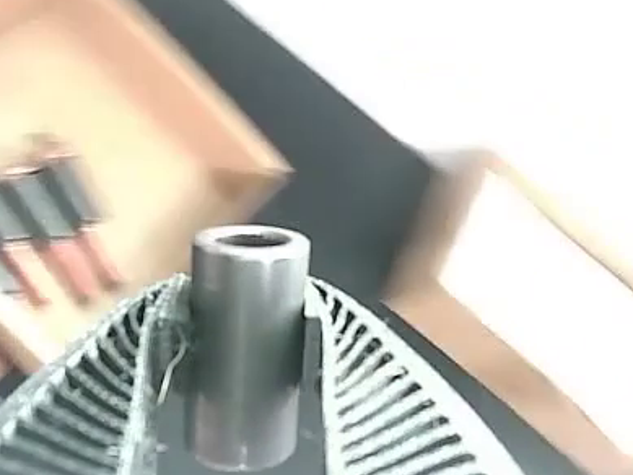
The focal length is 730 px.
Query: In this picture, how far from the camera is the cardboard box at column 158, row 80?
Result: about 38.7 centimeters
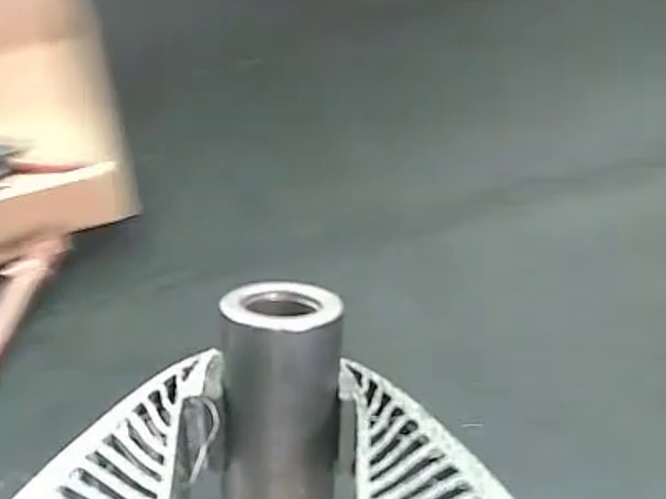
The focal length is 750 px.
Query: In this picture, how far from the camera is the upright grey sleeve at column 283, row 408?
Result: about 11.8 centimeters
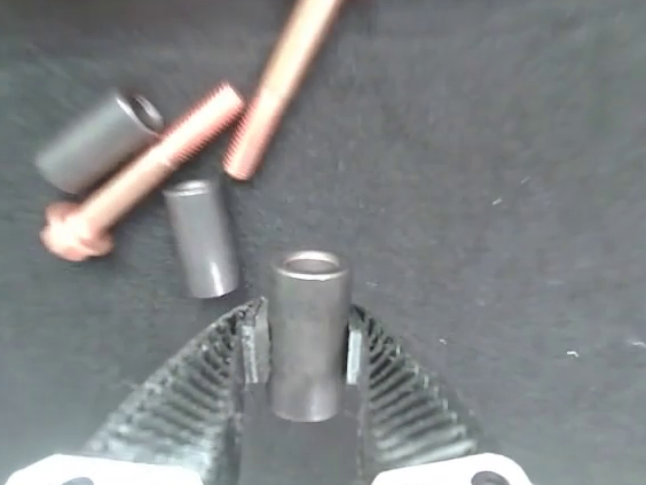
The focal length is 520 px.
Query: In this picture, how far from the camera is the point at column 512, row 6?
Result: about 14.3 centimeters
